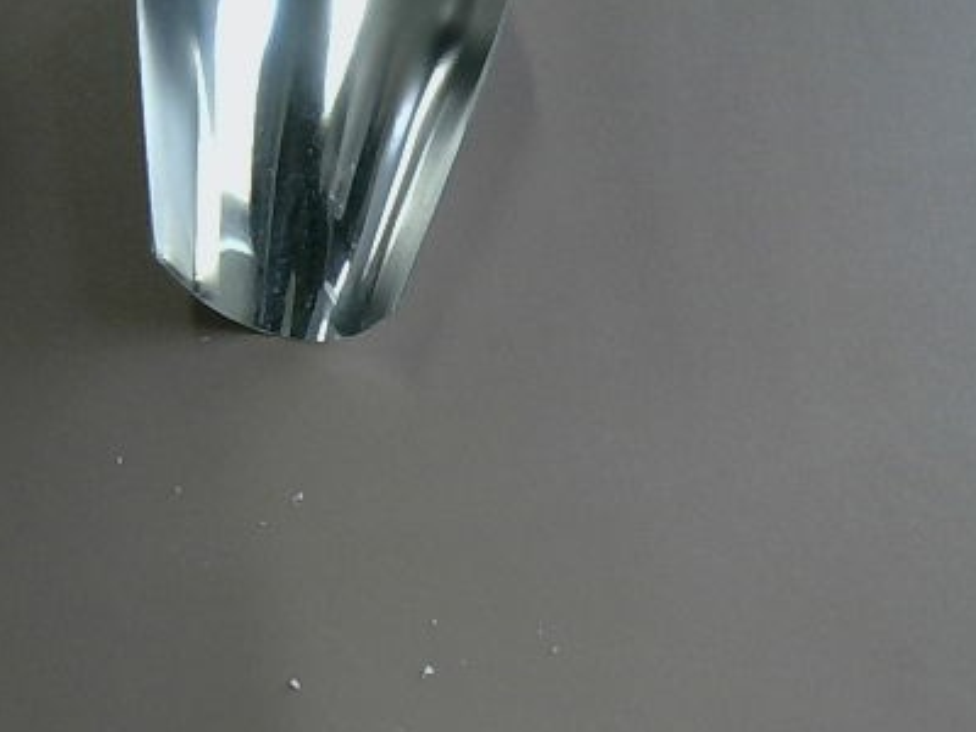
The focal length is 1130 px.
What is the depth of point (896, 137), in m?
0.336
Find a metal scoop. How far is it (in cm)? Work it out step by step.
Pixel: (318, 50)
Edge pixels: (145, 129), (462, 129)
Size in the image = 462 - 145 = 317 px
Actual size: about 8.4 cm
Depth = focal length * actual size / size in the image = 1130 * 8.4 / 317 = 29.9 cm
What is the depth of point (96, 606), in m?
0.331
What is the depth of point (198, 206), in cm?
30.7
